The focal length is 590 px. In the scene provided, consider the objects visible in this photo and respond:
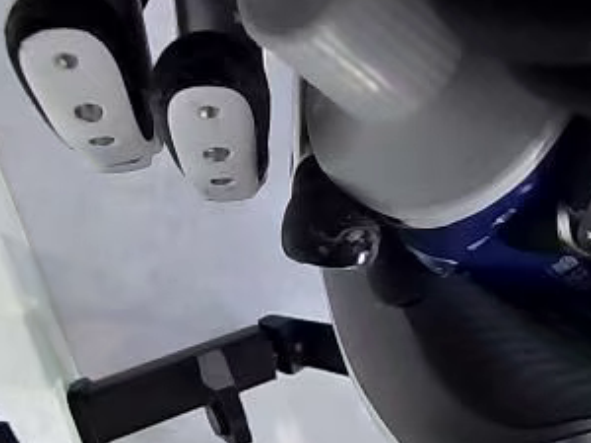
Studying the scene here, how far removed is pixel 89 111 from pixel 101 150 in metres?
0.011

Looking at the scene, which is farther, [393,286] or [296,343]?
[296,343]

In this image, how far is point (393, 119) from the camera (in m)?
0.077

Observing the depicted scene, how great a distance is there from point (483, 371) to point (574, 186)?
1.88 inches

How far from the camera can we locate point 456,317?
12.8cm

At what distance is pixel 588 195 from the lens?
88 mm

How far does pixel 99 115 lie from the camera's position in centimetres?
11.0

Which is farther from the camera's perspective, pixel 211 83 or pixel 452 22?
pixel 211 83

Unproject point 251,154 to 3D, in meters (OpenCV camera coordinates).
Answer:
(-0.008, -0.012, 0.112)

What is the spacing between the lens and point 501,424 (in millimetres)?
113

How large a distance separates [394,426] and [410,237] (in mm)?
45

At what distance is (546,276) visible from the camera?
4.97 inches

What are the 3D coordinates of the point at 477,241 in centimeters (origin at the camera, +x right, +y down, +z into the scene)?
(3.7, 0.4, 11.7)

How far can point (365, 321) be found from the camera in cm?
14.2

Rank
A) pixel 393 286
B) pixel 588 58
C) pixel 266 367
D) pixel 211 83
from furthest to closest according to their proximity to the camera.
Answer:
pixel 266 367 → pixel 393 286 → pixel 211 83 → pixel 588 58

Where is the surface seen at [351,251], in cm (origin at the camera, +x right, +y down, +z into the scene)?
(1.0, 0.5, 10.5)

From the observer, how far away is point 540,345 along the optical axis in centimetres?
12.0

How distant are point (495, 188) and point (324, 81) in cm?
2.6

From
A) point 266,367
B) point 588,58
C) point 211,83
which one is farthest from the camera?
point 266,367

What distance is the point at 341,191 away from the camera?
9.7cm

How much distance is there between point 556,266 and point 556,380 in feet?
0.084

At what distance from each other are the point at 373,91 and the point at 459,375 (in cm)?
7.5

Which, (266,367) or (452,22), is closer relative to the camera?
(452,22)
